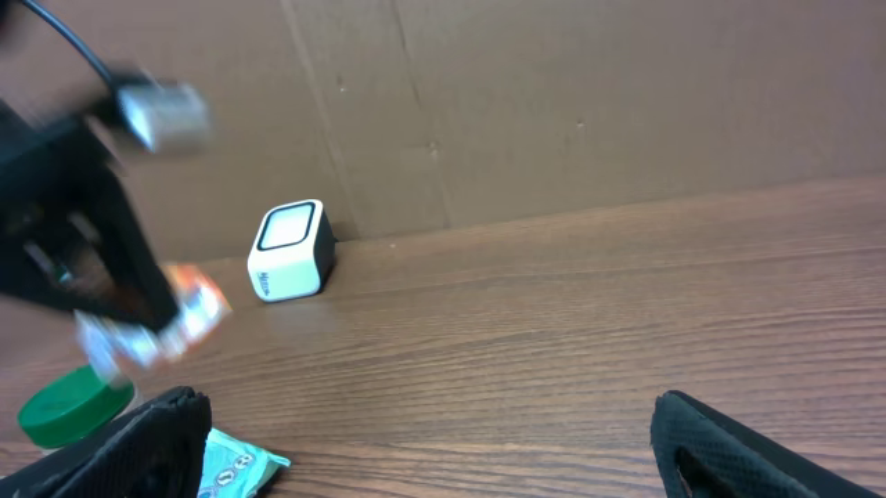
Along the tool axis, the green lid near [75, 406] sits beyond the tool tip by 16.5 cm.
For the fingers to line up with the green lid near [75, 406], the hand should shift 25.8 cm to the left.
